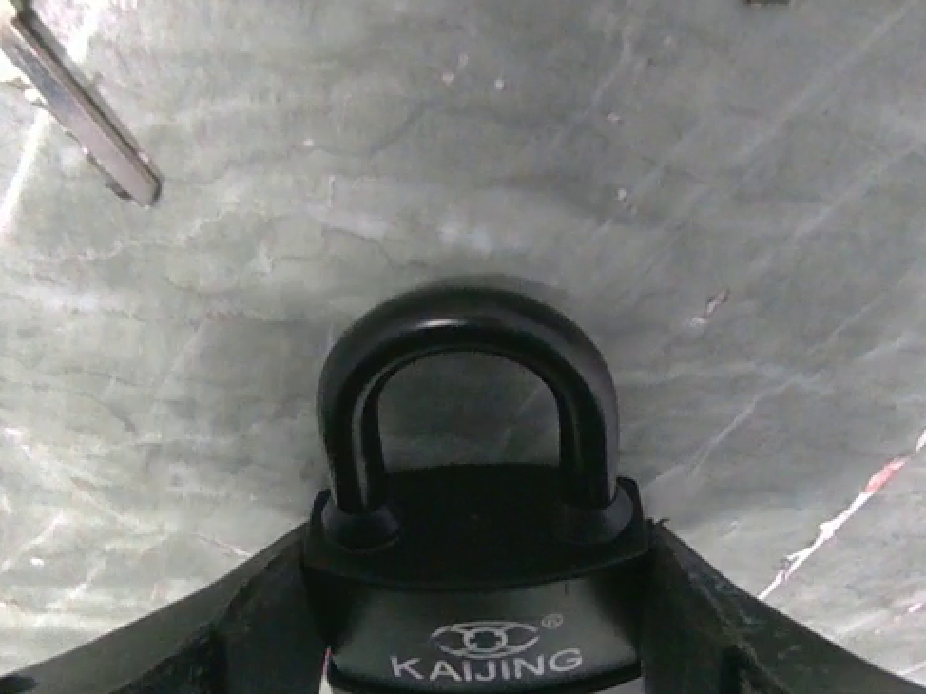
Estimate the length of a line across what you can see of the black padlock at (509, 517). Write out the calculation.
Physical size: about 5.1 cm
Edges: (312, 517), (641, 517)
Size in the image = 641 - 312 = 329 px
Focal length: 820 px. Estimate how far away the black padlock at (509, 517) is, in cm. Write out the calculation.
Distance from the camera = focal length * physical size / size in the image = 820 * 5.1 / 329 = 12.7 cm
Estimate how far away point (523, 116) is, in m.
0.095
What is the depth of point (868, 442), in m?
0.138
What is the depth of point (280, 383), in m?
0.123
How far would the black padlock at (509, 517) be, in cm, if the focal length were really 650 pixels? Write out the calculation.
Distance from the camera = focal length * physical size / size in the image = 650 * 5.1 / 329 = 10.1 cm
